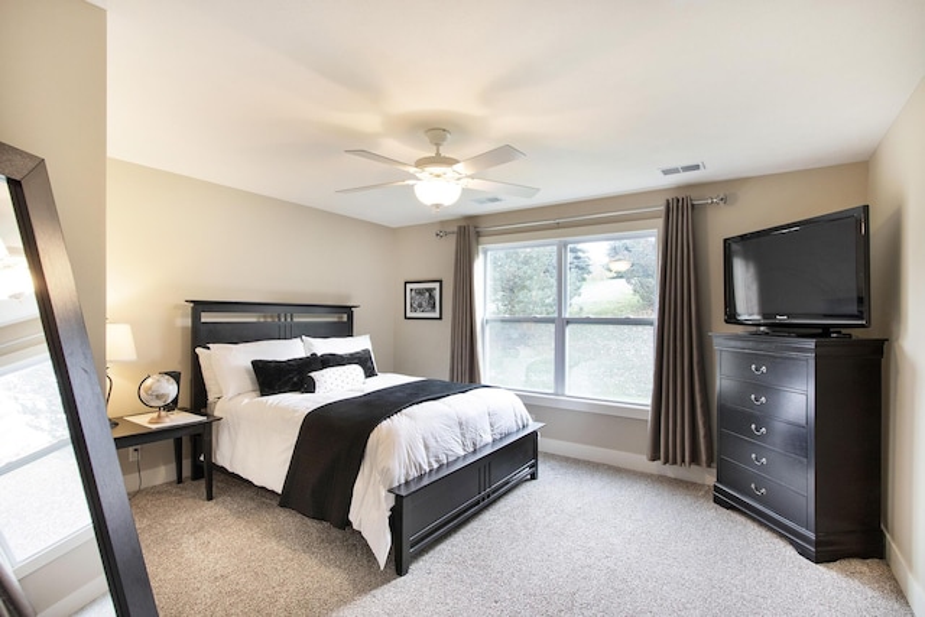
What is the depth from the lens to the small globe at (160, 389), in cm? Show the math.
Opposite edges: (137, 391), (178, 391)
Real span across the view ≈ 28.9 cm
Apparent span = 178 - 137 = 41 px
Focal length ≈ 450 px
Distance from the camera = focal length × real span / apparent span = 450 × 28.9 / 41 = 317.2 cm
